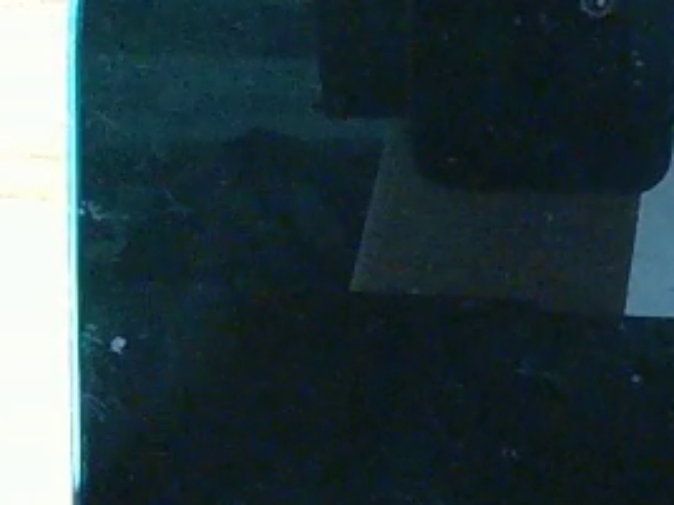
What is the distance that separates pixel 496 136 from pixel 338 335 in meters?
0.021

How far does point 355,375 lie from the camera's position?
0.084m

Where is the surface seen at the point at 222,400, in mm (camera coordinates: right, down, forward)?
(-10, 13, 86)

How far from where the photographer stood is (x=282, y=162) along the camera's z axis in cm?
8.2

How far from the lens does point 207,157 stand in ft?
0.272

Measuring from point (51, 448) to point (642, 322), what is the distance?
12.7 cm

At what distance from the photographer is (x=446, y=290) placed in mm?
82

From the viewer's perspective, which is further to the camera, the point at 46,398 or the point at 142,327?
the point at 46,398

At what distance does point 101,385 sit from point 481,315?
0.033m

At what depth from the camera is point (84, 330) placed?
0.087m

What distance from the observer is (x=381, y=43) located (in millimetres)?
79

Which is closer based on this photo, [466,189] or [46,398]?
[466,189]

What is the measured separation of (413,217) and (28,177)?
0.329 ft

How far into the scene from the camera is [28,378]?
0.583 ft

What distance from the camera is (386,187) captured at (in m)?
0.081

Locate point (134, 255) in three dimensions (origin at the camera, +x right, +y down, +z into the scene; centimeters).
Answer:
(-1.7, 0.0, 8.5)

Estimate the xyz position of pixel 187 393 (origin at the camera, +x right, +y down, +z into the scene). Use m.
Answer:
(-0.013, 0.012, 0.087)

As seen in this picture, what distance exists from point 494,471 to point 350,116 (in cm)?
3.2

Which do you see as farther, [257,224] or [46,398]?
[46,398]

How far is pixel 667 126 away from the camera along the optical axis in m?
0.076
